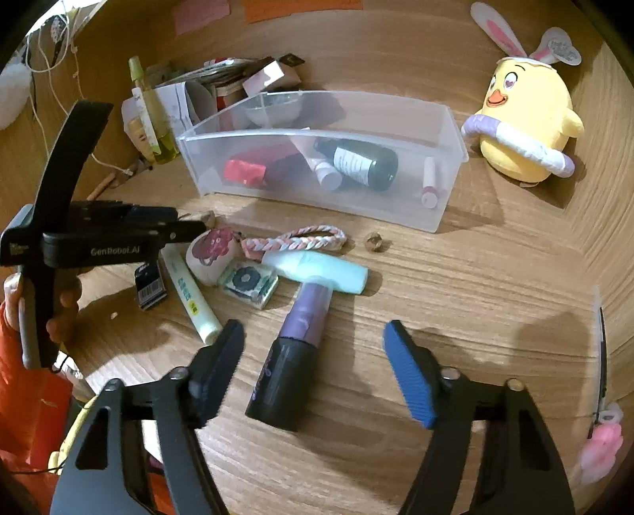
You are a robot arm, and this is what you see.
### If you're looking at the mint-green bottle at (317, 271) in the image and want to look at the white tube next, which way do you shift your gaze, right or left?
left

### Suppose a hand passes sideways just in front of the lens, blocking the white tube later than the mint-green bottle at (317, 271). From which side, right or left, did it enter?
right

